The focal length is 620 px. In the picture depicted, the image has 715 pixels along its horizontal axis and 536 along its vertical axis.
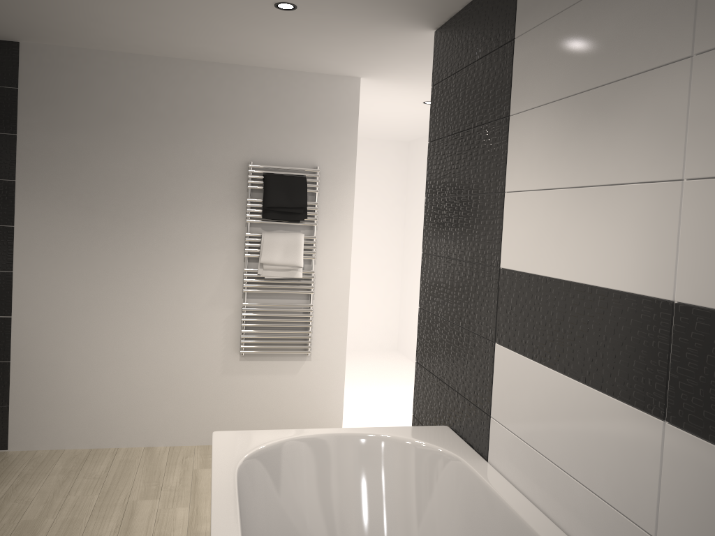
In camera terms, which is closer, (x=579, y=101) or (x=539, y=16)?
(x=579, y=101)

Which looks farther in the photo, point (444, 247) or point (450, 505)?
point (444, 247)

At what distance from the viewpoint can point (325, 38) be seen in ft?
11.0

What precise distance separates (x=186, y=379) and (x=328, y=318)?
3.36ft

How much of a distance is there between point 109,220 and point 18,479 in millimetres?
1577

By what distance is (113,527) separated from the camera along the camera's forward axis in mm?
3005

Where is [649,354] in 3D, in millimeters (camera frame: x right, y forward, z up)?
(706, 1498, -260)

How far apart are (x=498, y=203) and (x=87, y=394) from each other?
299 centimetres

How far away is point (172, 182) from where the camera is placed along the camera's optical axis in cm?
399

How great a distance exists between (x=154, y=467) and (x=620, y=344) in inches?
120

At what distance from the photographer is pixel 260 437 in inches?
96.4

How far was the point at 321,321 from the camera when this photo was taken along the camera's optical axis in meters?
4.26

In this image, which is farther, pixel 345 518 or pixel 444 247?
pixel 444 247

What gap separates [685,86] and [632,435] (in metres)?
0.85

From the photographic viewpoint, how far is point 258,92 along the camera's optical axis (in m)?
4.08

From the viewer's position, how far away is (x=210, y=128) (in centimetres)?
403

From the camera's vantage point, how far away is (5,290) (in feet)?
12.5

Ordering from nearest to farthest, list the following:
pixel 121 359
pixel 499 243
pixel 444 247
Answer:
pixel 499 243, pixel 444 247, pixel 121 359

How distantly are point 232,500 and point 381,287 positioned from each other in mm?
5615

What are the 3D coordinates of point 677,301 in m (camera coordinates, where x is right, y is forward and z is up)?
(0.73, 1.42, -0.12)

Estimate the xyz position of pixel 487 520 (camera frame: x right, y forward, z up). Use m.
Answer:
(0.44, 2.08, -0.92)

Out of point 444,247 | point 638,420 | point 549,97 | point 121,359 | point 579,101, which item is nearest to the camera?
point 638,420

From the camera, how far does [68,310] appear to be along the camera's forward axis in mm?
3897
